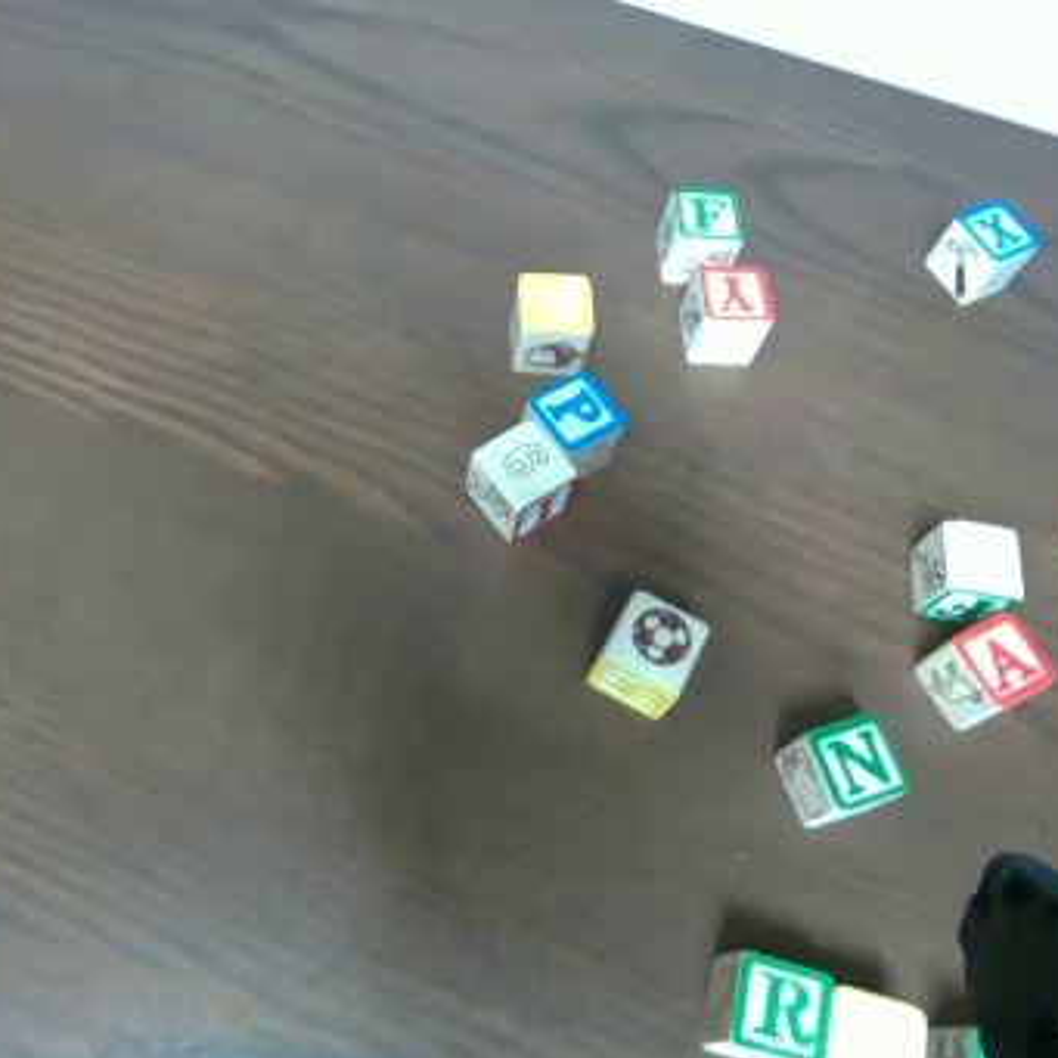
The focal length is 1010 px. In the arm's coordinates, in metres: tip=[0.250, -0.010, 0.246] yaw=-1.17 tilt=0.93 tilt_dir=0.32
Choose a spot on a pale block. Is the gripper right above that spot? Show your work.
Pale block: at (659, 637)
Going straight down, the gripper lands at: (367, 1021)
Gap right in the picture ~ 0.095 m
Gap up in the picture ~ 0.125 m
Picture right, in the arm's axes = (cos(yaw), sin(yaw)) = (cos(-1.17), sin(-1.17)) = (0.390, -0.921)
Picture up, in the arm's axes = (-sin(yaw), cos(yaw)) = (0.921, 0.390)
Move = gap right * picture right + gap up * picture up = 0.095 * (0.390, -0.921) + 0.125 * (0.921, 0.390) = (0.152, -0.039) m
Target = tip + move = (0.250, -0.010) + (0.152, -0.039) = (0.402, -0.049) m
Length of the move = sqrt(0.152**2 + (-0.039)**2) = 0.157 m
Lined up (within 0.02 m)? 0.157 >= 0.02, so no
